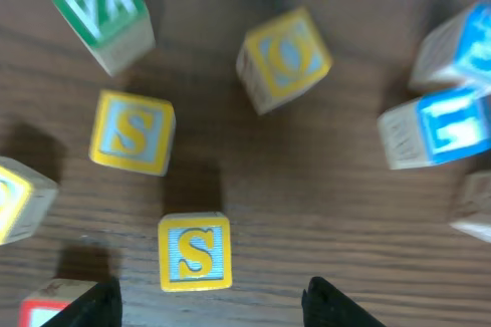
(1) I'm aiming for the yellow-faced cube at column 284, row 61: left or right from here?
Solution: right
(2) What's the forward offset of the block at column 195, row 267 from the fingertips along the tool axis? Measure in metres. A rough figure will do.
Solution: 0.04 m
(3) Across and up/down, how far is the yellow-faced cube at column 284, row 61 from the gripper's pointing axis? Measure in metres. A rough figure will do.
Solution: 0.03 m right and 0.06 m up
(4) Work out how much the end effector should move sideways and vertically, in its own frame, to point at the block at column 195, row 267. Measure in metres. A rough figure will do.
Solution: 0.01 m left and 0.02 m down
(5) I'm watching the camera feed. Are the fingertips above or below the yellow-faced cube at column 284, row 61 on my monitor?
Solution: below
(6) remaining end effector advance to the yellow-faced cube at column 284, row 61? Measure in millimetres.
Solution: 79 mm
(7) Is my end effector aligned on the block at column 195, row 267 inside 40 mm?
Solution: yes
